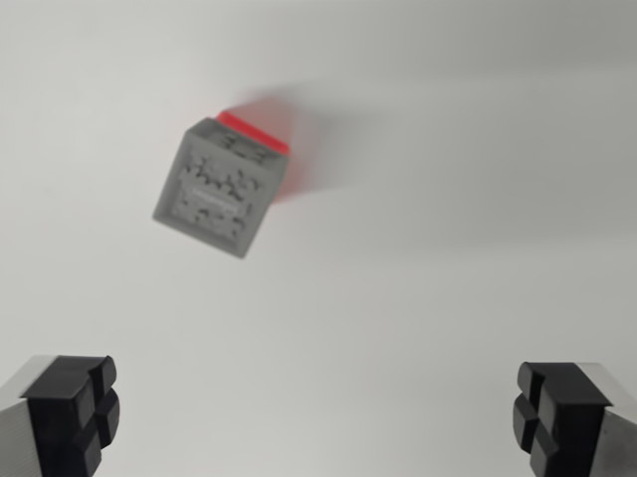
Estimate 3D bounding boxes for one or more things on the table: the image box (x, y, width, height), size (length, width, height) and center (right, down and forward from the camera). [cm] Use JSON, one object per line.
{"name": "gray box", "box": [153, 118, 136, 139], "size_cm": [5.5, 5.5, 10.6], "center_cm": [-5.4, -4.1, 32.4]}

